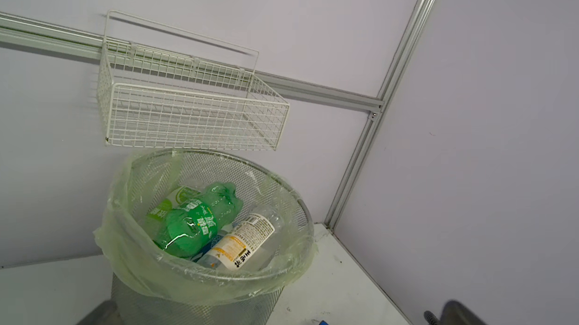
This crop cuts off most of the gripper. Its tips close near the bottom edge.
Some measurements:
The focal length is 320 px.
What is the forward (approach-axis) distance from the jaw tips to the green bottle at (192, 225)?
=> 24.9cm
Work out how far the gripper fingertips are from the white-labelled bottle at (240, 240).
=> 30.4cm
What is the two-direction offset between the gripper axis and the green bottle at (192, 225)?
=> left 11.1cm, then down 17.8cm
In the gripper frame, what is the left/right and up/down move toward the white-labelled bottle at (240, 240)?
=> left 5.0cm, then down 18.8cm
